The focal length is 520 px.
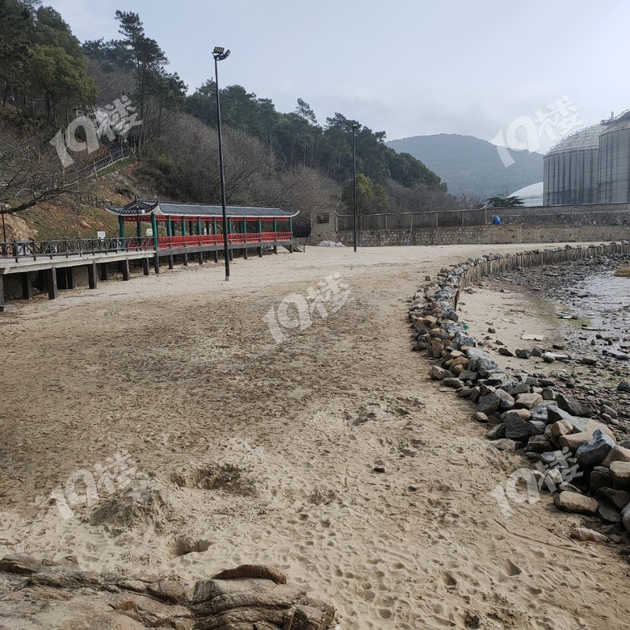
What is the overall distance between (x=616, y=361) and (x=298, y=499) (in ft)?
24.9

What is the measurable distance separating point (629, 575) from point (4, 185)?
11.1m

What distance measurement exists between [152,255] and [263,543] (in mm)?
21539

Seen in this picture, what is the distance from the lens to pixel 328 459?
450 centimetres

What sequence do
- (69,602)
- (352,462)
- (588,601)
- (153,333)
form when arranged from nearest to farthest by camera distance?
(69,602) < (588,601) < (352,462) < (153,333)

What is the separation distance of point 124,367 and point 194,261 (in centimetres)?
2308

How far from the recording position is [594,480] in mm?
3850

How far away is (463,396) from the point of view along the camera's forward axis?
20.0 ft

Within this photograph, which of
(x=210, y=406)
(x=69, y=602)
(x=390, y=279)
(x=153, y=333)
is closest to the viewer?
(x=69, y=602)

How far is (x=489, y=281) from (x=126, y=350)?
18788mm

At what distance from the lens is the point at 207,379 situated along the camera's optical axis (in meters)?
6.98

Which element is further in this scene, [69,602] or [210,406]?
[210,406]

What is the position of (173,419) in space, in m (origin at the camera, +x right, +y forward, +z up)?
(-1.51, 5.50, -1.12)

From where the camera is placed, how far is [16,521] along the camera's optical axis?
3.53 metres

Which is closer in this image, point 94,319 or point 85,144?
point 94,319

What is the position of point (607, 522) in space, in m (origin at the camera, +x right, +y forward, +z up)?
(1.98, 3.50, -1.40)

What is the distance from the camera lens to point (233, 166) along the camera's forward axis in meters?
43.5

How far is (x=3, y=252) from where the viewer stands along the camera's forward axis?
15.5m

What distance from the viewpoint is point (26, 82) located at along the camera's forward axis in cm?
3130

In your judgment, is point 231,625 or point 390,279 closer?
point 231,625

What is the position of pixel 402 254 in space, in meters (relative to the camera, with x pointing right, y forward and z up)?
(5.24, 30.86, 3.60)

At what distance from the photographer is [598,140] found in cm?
5494

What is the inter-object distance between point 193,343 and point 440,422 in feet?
16.5
